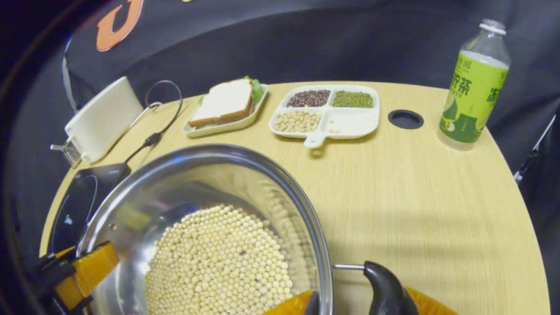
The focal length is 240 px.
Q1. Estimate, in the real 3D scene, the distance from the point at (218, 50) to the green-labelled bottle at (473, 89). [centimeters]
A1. approximately 60.8 centimeters

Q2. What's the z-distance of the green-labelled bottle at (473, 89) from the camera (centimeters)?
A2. approximately 19.5 centimeters

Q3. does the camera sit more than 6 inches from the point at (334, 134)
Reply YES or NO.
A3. YES

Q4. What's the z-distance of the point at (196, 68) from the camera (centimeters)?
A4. approximately 62.7 centimeters

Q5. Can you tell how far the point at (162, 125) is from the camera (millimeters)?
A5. approximately 513 millimeters

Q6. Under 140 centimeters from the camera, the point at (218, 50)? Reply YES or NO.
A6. YES

